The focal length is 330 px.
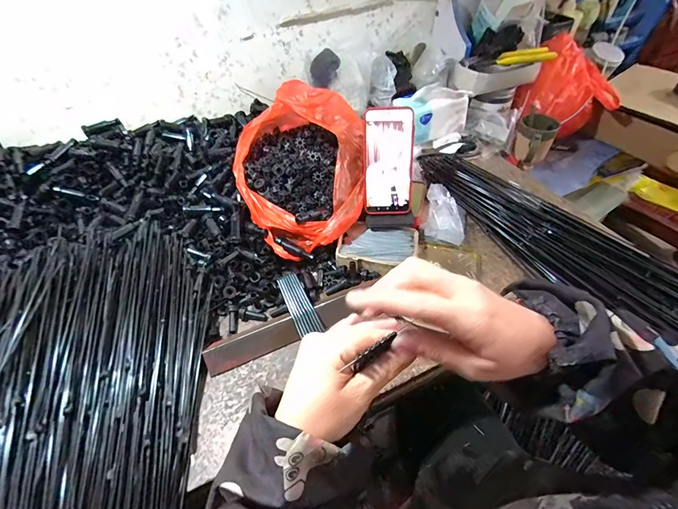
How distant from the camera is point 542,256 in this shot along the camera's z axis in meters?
0.532

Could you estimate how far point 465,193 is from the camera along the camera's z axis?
2.061ft

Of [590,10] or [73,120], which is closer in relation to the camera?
[73,120]

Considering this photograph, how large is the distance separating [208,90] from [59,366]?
1.909 ft

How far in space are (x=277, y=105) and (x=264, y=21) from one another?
24.1 cm

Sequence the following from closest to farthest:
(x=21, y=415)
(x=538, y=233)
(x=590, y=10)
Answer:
(x=21, y=415) → (x=538, y=233) → (x=590, y=10)

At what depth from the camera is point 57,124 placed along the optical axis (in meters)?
0.627

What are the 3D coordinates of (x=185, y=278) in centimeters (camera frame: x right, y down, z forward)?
(-23.0, 3.6, 49.6)

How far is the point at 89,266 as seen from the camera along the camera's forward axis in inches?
18.39

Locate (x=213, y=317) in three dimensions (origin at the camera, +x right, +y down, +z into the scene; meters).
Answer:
(-0.191, 0.096, 0.501)

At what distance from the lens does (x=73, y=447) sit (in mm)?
346

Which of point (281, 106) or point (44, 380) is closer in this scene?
point (44, 380)

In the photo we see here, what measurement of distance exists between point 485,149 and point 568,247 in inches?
13.29

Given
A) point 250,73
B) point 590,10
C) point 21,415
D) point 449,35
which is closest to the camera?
point 21,415

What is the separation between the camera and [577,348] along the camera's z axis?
0.198 m

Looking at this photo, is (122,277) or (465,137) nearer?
(122,277)

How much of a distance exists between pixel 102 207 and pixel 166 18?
360 millimetres

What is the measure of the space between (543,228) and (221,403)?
0.571m

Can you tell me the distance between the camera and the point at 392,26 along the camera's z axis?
794mm

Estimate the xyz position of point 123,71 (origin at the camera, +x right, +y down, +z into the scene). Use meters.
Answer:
(-0.405, -0.343, 0.620)

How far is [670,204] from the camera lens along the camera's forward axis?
4.401ft

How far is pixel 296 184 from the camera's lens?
56.3cm

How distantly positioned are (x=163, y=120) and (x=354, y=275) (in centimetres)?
52.7
